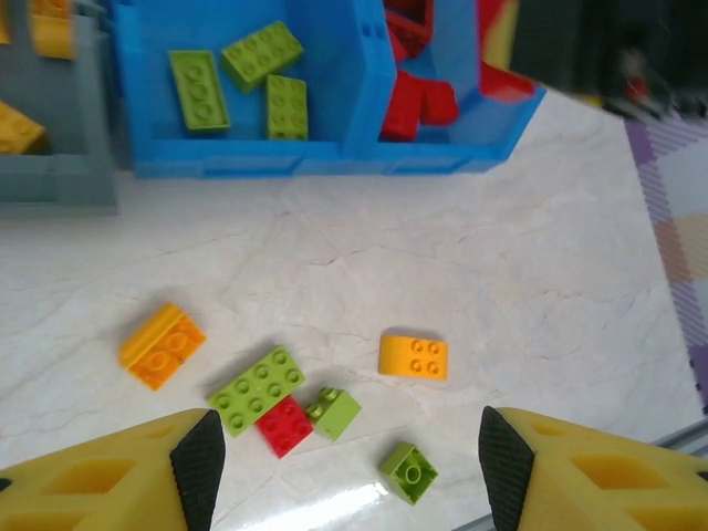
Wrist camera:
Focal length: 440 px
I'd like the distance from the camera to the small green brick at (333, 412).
Approx. 30.6 centimeters
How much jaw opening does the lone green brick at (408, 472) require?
Approx. 3.7 centimeters
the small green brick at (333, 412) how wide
Approx. 3.2 centimeters
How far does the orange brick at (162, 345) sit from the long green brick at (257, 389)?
Approx. 7.0 centimeters
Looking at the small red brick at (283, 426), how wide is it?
Approx. 3.2 centimeters
